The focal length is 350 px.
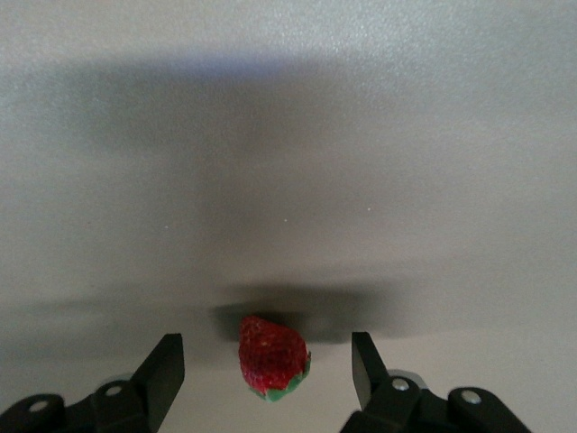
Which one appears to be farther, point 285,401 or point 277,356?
point 285,401

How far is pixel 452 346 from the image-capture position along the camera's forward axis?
0.550 feet

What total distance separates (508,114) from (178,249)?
137mm

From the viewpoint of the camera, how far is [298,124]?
126 mm

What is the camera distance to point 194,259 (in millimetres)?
147

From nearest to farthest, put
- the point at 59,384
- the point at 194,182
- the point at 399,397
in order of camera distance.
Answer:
the point at 399,397 → the point at 194,182 → the point at 59,384

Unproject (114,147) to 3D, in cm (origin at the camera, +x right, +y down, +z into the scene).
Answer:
(-6.5, -2.6, 12.8)

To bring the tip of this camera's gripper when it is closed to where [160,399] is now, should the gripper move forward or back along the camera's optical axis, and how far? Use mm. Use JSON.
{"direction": "back", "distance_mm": 38}

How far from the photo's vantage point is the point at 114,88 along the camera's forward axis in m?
0.121

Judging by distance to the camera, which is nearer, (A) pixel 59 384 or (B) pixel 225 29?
(B) pixel 225 29

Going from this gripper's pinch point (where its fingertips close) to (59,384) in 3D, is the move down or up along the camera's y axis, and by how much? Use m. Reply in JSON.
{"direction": "down", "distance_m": 0.025}

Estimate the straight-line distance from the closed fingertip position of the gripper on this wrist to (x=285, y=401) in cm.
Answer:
4.4

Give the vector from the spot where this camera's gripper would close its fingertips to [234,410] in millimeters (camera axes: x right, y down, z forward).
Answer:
(-19, 42, 19)

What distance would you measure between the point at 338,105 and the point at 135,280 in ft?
0.364

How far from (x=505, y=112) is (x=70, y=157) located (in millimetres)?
161

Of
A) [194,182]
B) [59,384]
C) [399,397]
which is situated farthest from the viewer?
[59,384]

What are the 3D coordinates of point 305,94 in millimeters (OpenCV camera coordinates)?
(5, -43, 122)

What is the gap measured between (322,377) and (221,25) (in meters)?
0.161

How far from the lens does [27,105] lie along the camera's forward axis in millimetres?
122

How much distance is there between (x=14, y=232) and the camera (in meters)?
0.141

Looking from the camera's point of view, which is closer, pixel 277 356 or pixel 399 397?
pixel 399 397

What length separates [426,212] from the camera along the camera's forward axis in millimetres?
140

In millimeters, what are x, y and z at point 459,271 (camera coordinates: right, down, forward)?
(73, 23, 151)

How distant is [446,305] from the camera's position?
0.518ft

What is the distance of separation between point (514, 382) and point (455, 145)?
0.132 meters

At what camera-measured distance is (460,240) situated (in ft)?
0.476

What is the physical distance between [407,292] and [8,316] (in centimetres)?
18.1
